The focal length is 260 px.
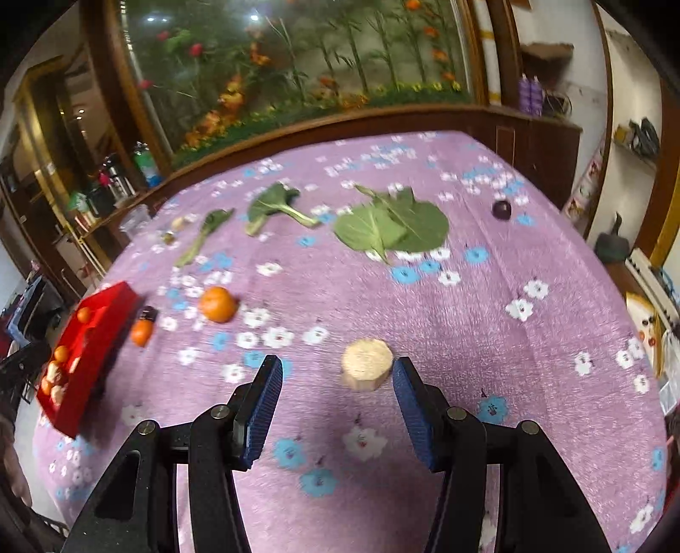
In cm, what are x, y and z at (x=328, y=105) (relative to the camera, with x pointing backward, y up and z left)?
(-104.6, 92.4, 3.7)

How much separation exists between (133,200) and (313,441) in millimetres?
1771

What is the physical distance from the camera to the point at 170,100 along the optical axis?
0.941m

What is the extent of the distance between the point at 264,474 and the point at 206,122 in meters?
1.535

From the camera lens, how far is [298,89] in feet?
3.280

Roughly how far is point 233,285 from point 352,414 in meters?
0.199

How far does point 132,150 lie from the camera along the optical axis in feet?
3.467

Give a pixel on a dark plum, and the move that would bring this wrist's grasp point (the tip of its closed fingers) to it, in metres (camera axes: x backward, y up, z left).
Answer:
[502, 209], offset (-0.123, 0.135, -0.197)

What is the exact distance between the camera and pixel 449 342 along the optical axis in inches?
7.14

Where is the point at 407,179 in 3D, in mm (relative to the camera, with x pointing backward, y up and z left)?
(-377, 181, -114)

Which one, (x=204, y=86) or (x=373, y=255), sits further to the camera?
(x=204, y=86)

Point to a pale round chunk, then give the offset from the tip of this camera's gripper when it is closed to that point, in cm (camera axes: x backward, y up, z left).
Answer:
(367, 360), offset (-3.5, -0.7, -2.0)

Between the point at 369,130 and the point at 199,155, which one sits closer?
the point at 369,130

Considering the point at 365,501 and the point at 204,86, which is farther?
the point at 204,86

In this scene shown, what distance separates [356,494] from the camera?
0.124 m

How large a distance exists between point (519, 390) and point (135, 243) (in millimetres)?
749

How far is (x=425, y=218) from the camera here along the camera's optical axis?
287mm

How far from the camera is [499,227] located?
0.253 meters

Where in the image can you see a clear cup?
(135, 216)

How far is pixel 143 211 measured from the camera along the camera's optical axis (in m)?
0.416

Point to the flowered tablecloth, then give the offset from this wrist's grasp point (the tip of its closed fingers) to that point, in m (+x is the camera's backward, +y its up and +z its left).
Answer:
(467, 318), offset (-0.061, 0.016, -0.105)
